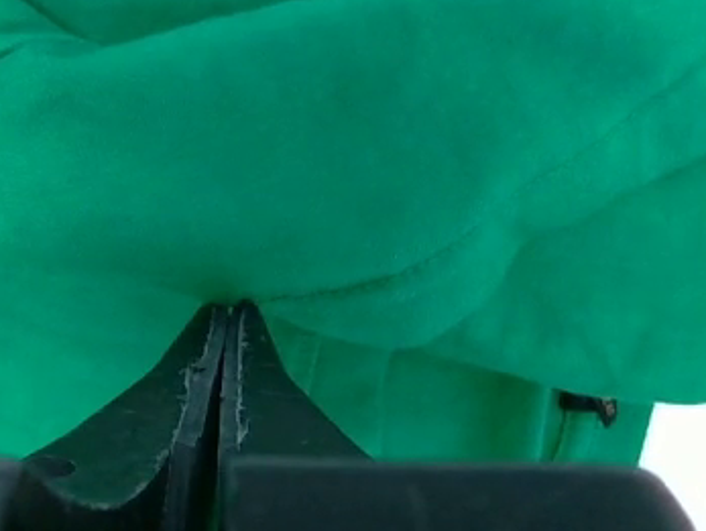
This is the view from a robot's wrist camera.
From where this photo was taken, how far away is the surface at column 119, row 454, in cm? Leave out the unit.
7.8
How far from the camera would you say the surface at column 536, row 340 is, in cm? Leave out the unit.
17.0
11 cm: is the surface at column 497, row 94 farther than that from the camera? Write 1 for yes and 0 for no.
1
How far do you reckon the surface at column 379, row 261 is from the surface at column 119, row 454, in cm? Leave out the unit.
7.1
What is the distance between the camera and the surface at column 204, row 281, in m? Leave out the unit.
0.137
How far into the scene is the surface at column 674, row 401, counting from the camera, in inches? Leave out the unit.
6.9
